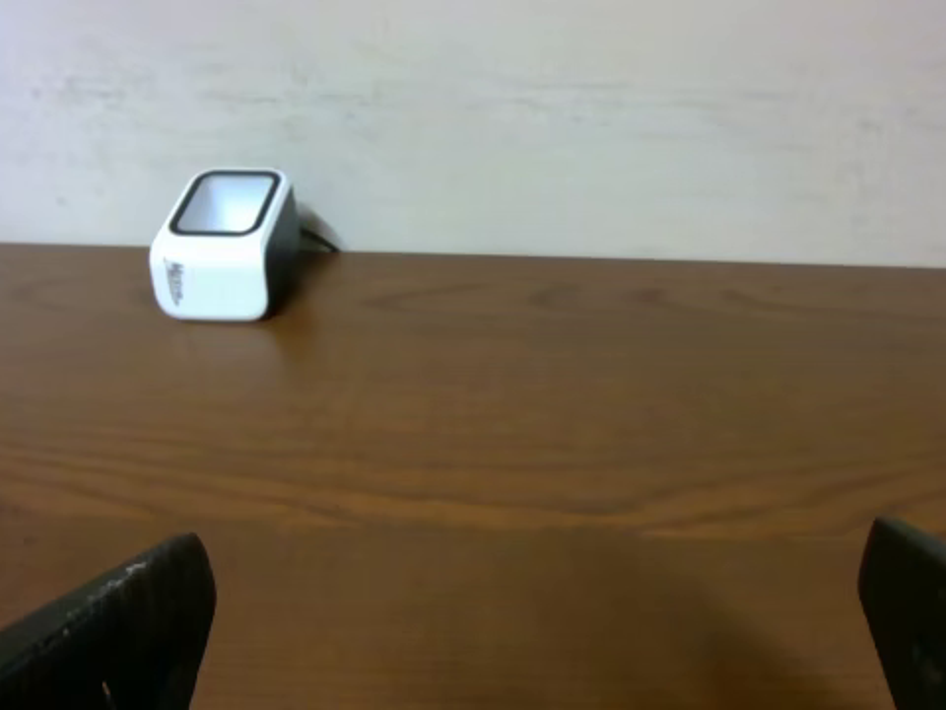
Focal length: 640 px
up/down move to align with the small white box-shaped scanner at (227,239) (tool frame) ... 4.8 centimeters down
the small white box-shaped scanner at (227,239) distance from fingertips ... 44.9 centimeters
